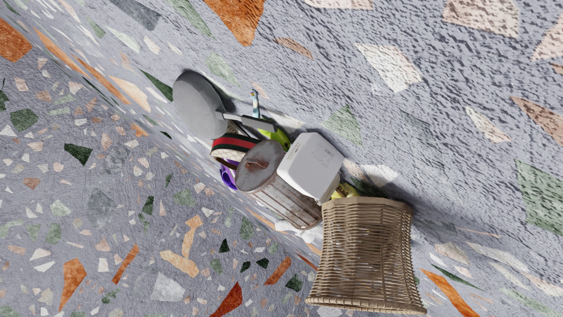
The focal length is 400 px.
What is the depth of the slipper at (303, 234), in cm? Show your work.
Edge pixels: (275, 229), (323, 233)
True span across the line of sight ≈ 15.2 cm
Apparent span = √((323 - 275)² + (233 - 229)²) = 48 px
Distance from the camera = focal length · true span / apparent span = 400 · 15.2 / 48 = 126.7 cm
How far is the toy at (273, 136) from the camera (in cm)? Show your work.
Edge pixels: (257, 129), (288, 150)
True span across the line of sight ≈ 8.4 cm
Apparent span = √((288 - 257)² + (150 - 129)²) = 37 px
Distance from the camera = focal length · true span / apparent span = 400 · 8.4 / 37 = 90.8 cm
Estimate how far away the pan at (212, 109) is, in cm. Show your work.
Edge pixels: (185, 70), (276, 131)
True span across the line of sight ≈ 25.1 cm
Apparent span = √((276 - 185)² + (131 - 70)²) = 110 px
Distance from the camera = focal length · true span / apparent span = 400 · 25.1 / 110 = 91.3 cm
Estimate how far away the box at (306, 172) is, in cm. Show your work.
Edge pixels: (288, 150), (338, 185)
True span across the line of sight ≈ 12.4 cm
Apparent span = √((338 - 288)² + (185 - 150)²) = 61 px
Distance from the camera = focal length · true span / apparent span = 400 · 12.4 / 61 = 81.3 cm
